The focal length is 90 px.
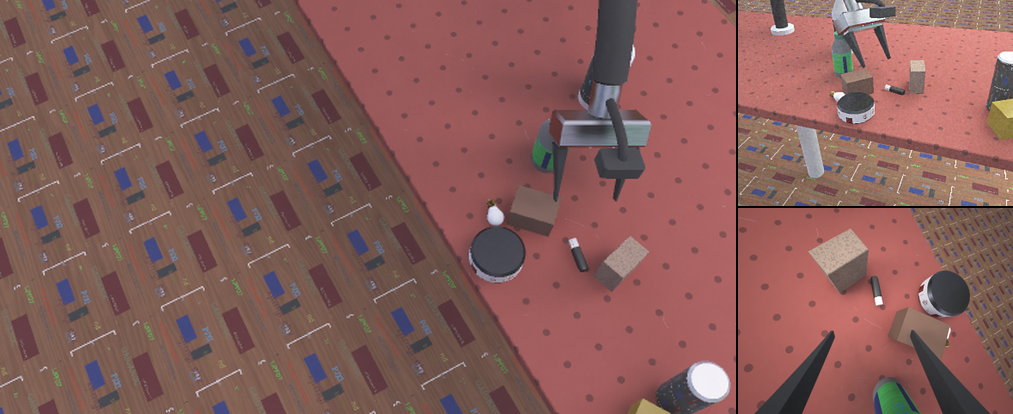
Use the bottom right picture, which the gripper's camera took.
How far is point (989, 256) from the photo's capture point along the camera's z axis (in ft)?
4.611

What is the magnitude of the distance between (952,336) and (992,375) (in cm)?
11.4

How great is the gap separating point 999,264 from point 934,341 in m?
2.297

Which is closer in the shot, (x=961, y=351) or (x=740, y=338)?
(x=740, y=338)

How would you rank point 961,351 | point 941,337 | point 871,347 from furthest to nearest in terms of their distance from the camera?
point 961,351, point 871,347, point 941,337

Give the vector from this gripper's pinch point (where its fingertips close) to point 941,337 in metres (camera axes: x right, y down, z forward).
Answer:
(0.099, 0.010, 0.020)

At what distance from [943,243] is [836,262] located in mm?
1786

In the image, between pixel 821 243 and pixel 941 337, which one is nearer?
pixel 941 337

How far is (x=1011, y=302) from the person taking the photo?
1338 mm

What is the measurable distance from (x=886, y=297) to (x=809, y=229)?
7.71 inches

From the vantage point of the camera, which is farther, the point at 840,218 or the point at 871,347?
the point at 840,218

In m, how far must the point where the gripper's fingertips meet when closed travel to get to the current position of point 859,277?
0.108

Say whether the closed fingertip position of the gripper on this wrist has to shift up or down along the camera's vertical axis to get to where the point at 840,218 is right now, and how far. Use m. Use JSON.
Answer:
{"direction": "up", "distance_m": 0.217}

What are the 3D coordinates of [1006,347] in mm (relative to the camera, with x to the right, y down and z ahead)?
(1688, 474, 1217)

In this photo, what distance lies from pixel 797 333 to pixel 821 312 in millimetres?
47

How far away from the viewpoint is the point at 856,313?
0.560 ft

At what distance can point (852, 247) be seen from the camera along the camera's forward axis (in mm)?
117

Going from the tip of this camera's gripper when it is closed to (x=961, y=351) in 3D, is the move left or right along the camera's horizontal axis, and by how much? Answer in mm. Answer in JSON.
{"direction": "right", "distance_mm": 177}

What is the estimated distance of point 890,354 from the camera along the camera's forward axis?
0.169 m

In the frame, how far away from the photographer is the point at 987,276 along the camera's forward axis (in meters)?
1.341

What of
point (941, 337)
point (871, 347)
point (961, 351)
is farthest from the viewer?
point (961, 351)

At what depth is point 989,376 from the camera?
19.2cm

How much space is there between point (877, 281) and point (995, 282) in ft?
6.937

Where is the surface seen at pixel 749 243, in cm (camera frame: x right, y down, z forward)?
(-21.5, -11.6, 16.1)

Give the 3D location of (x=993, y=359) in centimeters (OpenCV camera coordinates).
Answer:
(145.0, 59.5, 116.3)

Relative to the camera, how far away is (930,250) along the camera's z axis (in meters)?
0.215

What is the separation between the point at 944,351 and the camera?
0.185m
